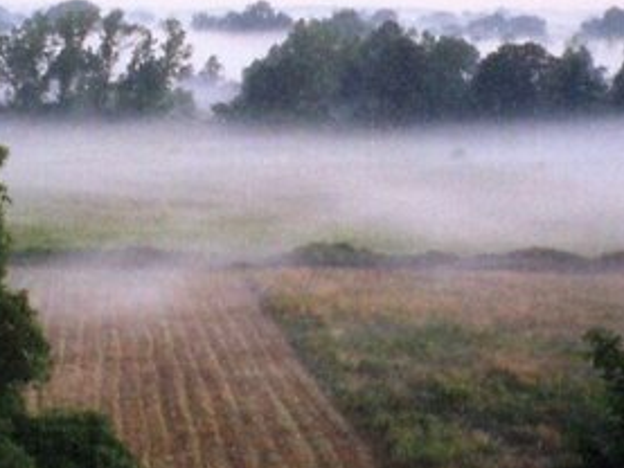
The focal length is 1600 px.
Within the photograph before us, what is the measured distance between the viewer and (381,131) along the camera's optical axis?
68.9 m

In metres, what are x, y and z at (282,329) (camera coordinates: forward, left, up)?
(50.63, 0.95, -2.99)

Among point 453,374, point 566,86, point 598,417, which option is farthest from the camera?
point 566,86

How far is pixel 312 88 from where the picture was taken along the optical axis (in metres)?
68.9

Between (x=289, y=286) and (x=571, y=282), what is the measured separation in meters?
9.60

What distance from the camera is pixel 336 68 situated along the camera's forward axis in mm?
68536

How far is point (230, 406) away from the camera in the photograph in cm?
4263

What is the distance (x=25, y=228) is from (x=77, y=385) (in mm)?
15098

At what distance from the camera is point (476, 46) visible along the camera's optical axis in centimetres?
6925

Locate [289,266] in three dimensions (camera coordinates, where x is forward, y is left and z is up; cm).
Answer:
(6001, 88, -121)

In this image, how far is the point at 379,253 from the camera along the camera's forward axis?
63572mm

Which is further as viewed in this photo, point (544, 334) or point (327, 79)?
point (327, 79)

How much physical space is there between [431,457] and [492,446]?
65.0 inches

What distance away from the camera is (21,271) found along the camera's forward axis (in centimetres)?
5452

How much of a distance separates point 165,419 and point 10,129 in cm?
1488

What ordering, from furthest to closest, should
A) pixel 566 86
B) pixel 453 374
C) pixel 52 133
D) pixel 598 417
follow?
pixel 566 86 → pixel 52 133 → pixel 453 374 → pixel 598 417

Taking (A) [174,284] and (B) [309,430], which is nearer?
(B) [309,430]

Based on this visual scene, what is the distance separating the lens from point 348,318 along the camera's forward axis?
51767mm

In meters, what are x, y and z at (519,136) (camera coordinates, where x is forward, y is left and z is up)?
(68.54, -8.42, 4.06)

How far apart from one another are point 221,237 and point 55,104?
424 inches

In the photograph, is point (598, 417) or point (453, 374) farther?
point (453, 374)

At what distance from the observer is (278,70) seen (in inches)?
2731

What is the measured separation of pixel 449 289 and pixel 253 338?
968cm
